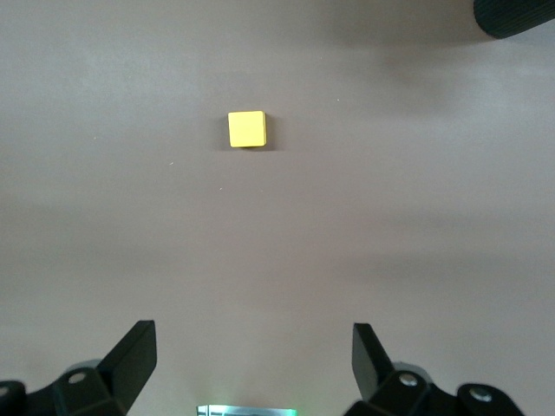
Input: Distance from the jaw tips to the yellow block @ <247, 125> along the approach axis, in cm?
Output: about 33.5 cm
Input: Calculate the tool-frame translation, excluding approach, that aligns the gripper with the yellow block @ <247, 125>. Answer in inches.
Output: left by 1.3 in and up by 5.6 in
